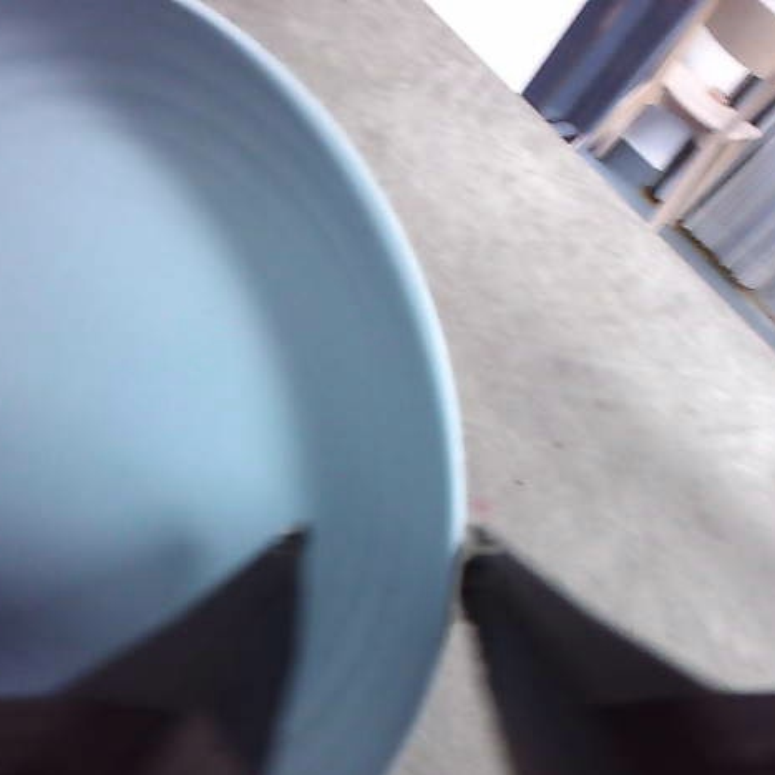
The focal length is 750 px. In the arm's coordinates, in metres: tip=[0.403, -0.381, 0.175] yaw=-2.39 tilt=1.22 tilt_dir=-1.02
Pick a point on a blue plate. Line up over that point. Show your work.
Blue plate: pixel (93, 334)
Where the gripper would land: (325, 618)
Gap right in the image ≈ -0.060 m
Gap up in the image ≈ 0.056 m
Image right, in the arm's axes = (cos(yaw), sin(yaw)) = (cos(-2.39), sin(-2.39)) = (-0.731, -0.683)
Image up, in the arm's axes = (-sin(yaw), cos(yaw)) = (0.683, -0.731)
Move = gap right * image right + gap up * image up = -0.060 * (-0.731, -0.683) + 0.056 * (0.683, -0.731) = (0.082, 0.000) m
New position = tip + move = (0.403, -0.381) + (0.082, 0.000) = (0.485, -0.381) m
Length of the move = sqrt(0.082^2 + 0.000^2) = 0.082 m
Already lined up (within 0.02 m)? 0.082 >= 0.02, so no
